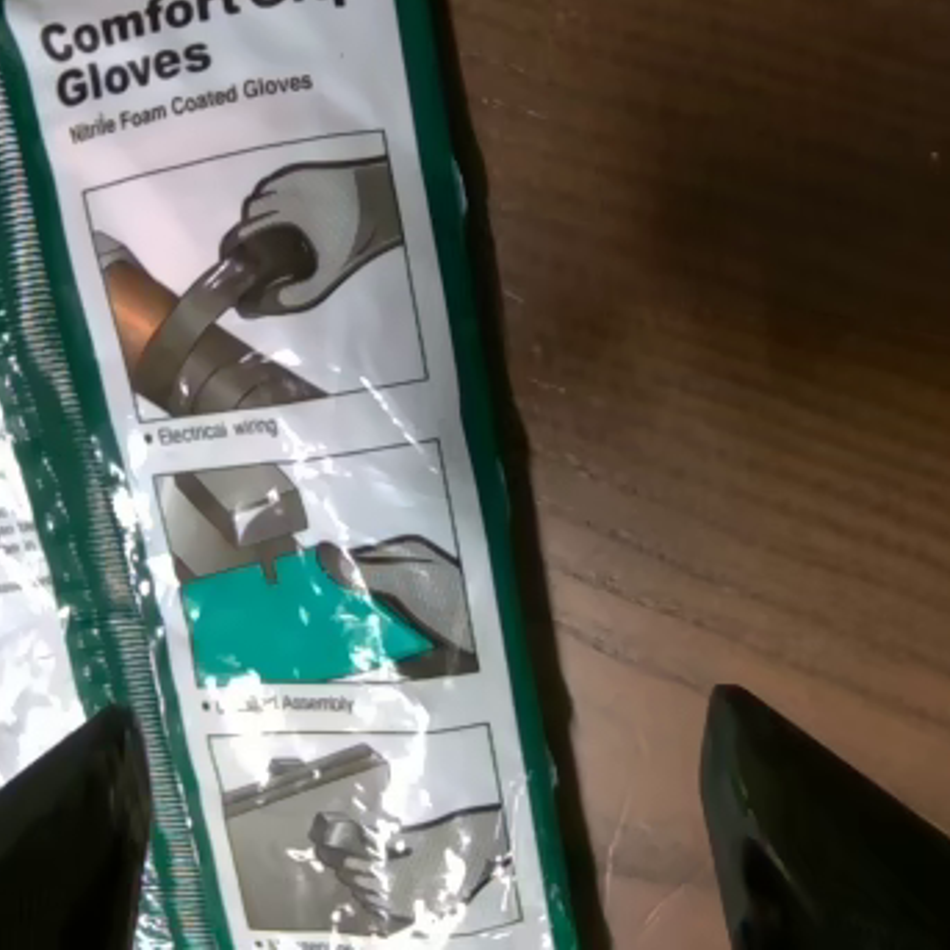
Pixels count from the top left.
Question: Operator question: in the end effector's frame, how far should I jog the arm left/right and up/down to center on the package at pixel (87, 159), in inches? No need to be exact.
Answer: left: 2; up: 2

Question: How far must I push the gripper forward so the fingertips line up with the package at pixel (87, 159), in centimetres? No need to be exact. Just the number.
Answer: 7

